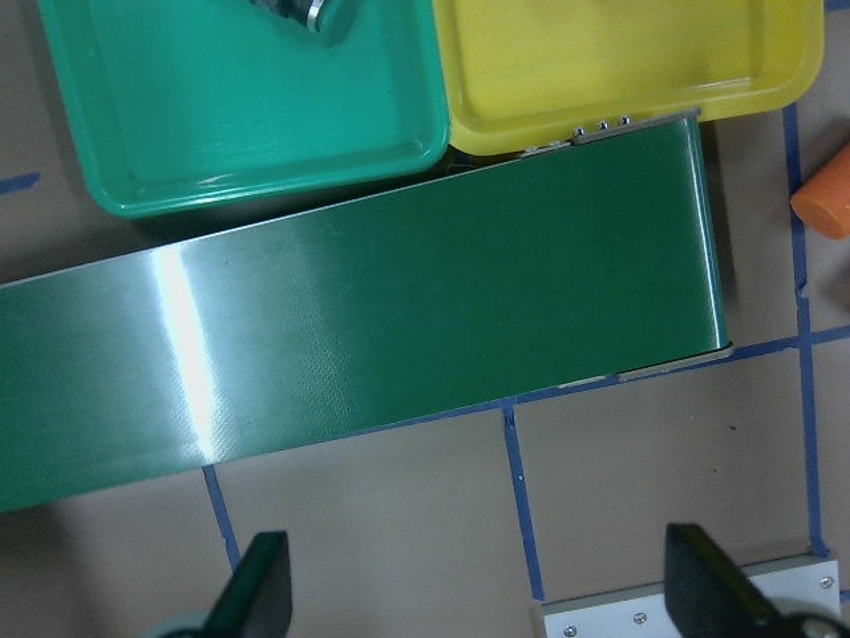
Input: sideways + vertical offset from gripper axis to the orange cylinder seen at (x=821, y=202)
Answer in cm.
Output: Right by 26 cm, up by 11 cm
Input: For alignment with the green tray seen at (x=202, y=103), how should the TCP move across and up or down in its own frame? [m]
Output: Left by 0.17 m, up by 0.18 m
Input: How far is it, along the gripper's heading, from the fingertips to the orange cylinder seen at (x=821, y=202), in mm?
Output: About 278 mm
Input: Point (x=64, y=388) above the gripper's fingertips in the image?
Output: Yes
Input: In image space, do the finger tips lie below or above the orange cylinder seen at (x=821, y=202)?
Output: Below
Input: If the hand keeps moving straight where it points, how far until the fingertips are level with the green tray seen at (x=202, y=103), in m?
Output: About 0.29 m
